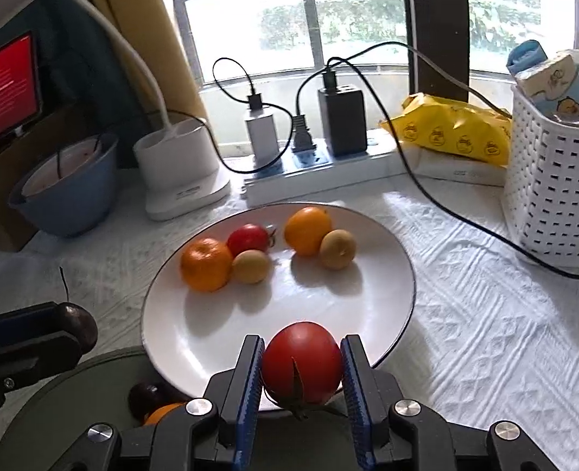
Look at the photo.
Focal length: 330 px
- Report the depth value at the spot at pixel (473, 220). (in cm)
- 25.8cm
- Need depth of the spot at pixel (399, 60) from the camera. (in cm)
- 158.7cm
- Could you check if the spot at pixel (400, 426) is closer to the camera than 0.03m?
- No
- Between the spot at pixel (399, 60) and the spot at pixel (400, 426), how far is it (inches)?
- 75.2in
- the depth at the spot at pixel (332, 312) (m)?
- 0.209m
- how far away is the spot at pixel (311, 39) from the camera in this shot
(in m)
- 1.618m
